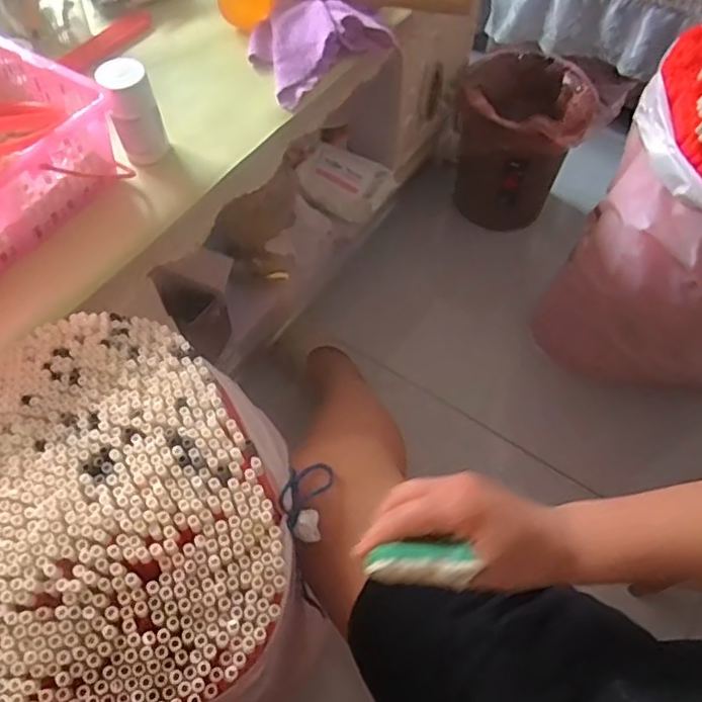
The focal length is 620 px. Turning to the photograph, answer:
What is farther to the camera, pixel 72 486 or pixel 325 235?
pixel 325 235

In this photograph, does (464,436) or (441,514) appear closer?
(441,514)

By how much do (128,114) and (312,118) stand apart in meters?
0.219

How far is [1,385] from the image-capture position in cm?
50.1

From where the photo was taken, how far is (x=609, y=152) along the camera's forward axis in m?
1.265

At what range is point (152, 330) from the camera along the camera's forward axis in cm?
53.2

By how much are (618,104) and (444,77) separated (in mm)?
381

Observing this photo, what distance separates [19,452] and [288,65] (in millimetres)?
530

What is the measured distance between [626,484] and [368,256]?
0.750 m

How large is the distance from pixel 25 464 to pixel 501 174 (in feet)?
3.141

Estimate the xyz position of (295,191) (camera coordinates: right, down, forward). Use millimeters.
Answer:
(-91, -264, 1019)

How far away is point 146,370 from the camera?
1.645ft

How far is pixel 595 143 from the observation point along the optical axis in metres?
1.302

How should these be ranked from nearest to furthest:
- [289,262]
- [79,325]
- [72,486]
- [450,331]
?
[72,486]
[79,325]
[289,262]
[450,331]

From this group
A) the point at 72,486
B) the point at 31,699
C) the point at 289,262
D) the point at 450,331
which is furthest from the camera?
the point at 450,331

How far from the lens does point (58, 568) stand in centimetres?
40.7

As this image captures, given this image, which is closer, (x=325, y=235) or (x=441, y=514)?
(x=441, y=514)

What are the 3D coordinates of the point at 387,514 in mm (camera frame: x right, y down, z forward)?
(25, 109, 412)

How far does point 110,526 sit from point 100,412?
0.094 m

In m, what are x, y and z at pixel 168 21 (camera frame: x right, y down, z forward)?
(-0.245, -0.442, 0.826)

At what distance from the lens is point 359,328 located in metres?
1.448

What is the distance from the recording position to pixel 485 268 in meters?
1.447

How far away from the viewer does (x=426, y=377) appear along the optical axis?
1519mm
